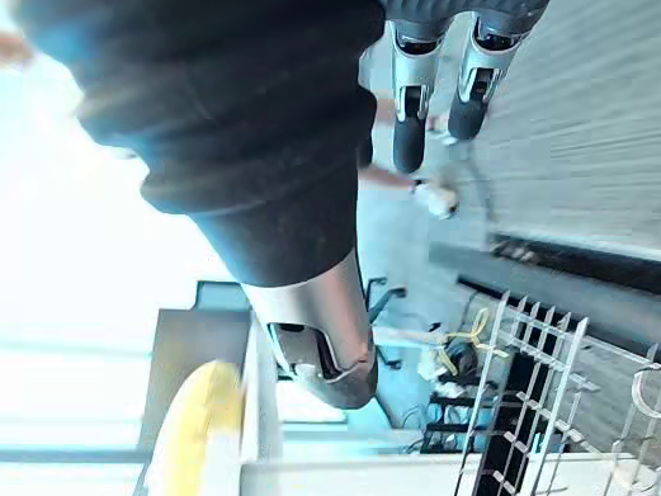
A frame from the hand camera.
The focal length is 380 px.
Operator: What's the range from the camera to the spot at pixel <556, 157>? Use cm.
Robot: 100.7 cm
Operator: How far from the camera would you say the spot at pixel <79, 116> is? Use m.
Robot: 0.111 m
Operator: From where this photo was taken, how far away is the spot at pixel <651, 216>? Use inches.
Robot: 29.3 in
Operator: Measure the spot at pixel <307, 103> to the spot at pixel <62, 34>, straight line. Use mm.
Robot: 61 mm
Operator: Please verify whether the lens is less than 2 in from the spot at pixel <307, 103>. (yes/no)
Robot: no
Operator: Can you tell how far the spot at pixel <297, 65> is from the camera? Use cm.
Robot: 10.6 cm
